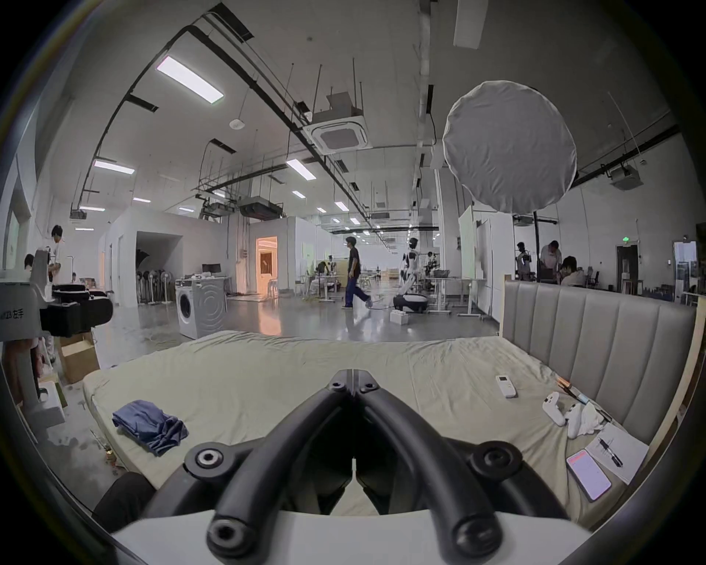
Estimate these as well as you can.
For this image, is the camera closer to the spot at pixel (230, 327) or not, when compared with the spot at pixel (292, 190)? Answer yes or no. yes
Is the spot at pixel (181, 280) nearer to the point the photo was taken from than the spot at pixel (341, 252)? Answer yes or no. yes
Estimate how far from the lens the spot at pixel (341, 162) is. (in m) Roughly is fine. 6.8m
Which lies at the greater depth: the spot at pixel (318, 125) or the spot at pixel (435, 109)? the spot at pixel (435, 109)
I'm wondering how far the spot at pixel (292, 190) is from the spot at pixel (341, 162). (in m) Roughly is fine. 2.3m
